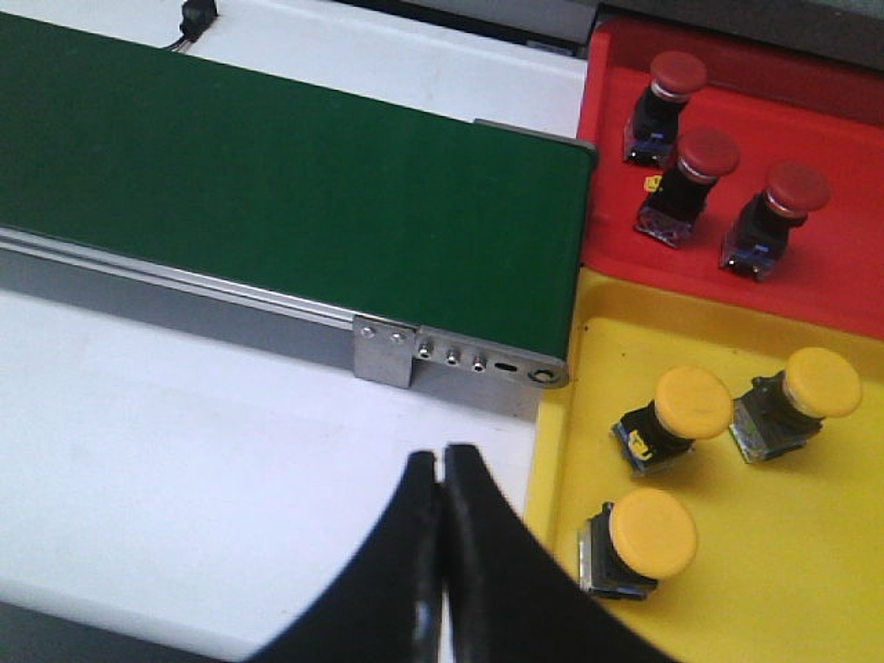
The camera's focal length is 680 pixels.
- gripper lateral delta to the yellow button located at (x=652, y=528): Right 88 millimeters.
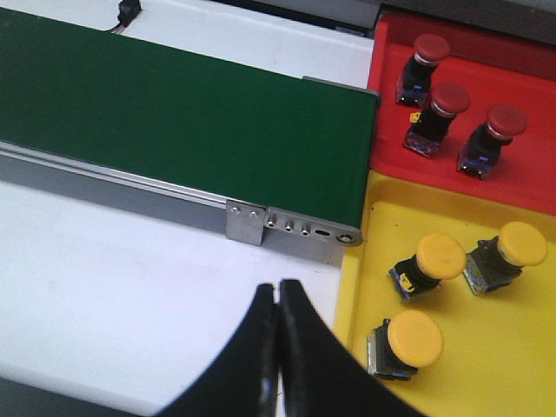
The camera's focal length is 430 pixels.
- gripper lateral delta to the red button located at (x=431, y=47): Right 157 millimeters.
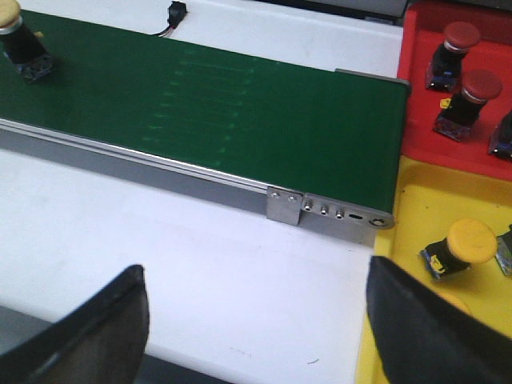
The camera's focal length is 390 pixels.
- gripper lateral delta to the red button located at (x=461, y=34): Right 218 millimeters.
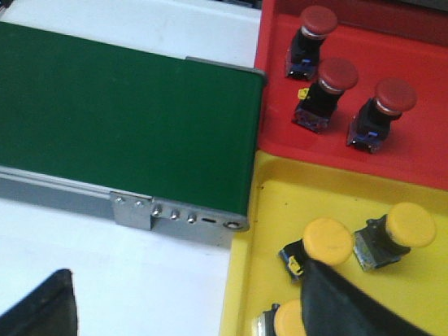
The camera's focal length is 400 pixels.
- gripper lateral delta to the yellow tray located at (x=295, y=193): Right 106 millimeters.
